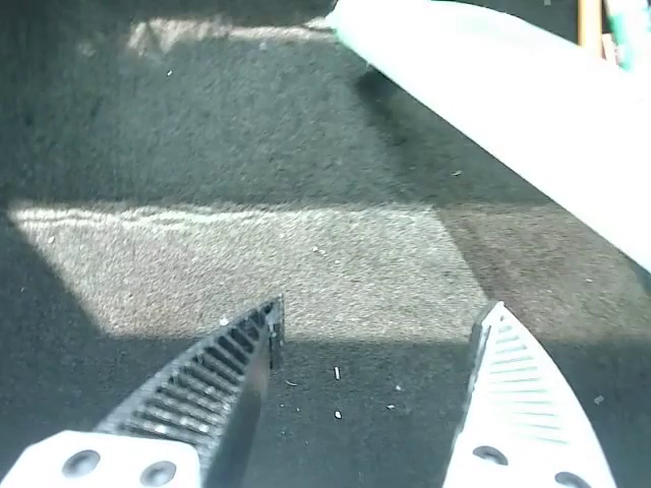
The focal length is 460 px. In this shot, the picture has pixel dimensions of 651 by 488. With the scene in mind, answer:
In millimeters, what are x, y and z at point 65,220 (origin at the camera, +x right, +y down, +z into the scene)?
(-161, -23, 287)

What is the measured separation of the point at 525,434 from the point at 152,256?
0.252 m

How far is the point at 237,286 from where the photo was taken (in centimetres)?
28.7

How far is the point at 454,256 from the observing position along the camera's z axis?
0.290m

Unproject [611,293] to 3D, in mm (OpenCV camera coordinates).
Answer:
(180, 22, 290)

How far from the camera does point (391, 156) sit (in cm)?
29.1

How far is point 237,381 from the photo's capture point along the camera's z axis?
0.102m

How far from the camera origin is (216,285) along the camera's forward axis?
28.7cm

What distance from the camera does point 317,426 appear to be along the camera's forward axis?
0.927 ft

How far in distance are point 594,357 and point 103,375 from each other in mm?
304

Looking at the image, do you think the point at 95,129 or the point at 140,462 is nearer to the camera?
the point at 140,462

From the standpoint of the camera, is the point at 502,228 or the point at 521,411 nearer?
the point at 521,411

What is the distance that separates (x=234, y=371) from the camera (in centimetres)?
10.6

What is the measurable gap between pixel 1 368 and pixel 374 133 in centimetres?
27.4

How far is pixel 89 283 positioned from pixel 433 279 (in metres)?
0.215

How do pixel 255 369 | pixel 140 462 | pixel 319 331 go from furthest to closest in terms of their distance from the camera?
pixel 319 331 → pixel 255 369 → pixel 140 462

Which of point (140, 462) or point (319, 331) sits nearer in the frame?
point (140, 462)

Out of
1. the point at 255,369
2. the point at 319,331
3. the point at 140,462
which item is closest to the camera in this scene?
the point at 140,462

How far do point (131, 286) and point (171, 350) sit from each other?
0.047 metres

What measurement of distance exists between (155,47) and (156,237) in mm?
120

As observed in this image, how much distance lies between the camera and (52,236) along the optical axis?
287 mm

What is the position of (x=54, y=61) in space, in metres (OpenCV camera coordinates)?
(-0.170, -0.124, 0.290)

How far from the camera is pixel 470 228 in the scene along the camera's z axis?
29.0 cm
